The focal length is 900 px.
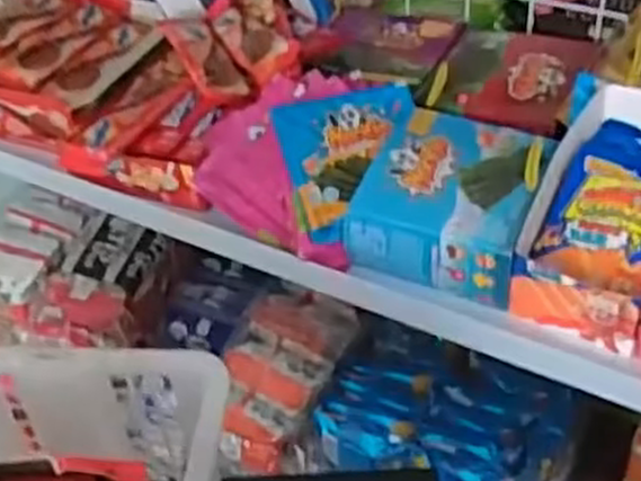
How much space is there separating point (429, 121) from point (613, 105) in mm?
144

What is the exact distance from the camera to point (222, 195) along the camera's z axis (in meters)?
0.723

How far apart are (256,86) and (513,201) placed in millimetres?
278

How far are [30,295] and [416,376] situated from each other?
0.412 m

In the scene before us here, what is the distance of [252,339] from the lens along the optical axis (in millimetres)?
876

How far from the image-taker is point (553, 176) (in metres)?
0.659

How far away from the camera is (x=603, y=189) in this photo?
64.5cm

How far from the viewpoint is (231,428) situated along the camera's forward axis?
0.849 metres

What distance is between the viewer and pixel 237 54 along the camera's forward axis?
0.834 m

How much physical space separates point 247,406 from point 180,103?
0.947 ft

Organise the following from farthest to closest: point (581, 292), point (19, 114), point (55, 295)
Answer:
point (55, 295), point (19, 114), point (581, 292)

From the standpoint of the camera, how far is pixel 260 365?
86.3 cm

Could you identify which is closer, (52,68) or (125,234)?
(52,68)

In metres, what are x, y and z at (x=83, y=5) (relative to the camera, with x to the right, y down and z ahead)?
(-0.236, -0.234, 0.905)

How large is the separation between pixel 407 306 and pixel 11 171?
441 mm

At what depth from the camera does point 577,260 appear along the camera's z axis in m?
0.641

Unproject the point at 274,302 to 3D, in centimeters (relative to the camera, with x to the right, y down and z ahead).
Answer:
(-4.6, 6.2, 89.6)

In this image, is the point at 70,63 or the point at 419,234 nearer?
the point at 419,234

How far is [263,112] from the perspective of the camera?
756 millimetres

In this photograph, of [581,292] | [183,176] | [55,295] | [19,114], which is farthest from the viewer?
[55,295]

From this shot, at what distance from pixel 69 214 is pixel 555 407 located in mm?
556

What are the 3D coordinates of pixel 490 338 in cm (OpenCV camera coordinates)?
(12.7, 7.3, 67.0)

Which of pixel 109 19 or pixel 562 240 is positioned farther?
pixel 109 19
